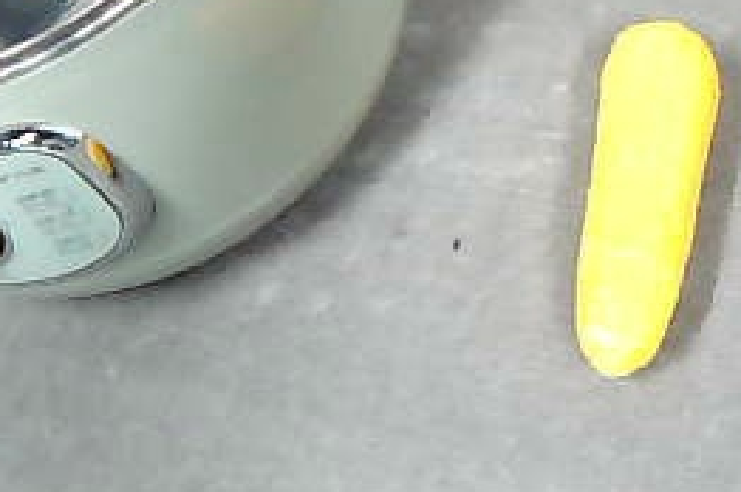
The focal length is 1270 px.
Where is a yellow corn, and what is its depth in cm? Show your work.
Pixel: (660, 77)
Opposite edges: (590, 192), (696, 205)
Apparent size = sqrt((696 - 590)^2 + (205 - 192)^2) = 107 px
True size ≈ 3.6 cm
Distance from the camera = focal length * true size / apparent size = 1270 * 3.6 / 107 = 42.7 cm
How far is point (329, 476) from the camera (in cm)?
43.7
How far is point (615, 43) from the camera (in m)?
0.45
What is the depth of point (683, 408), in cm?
41.7
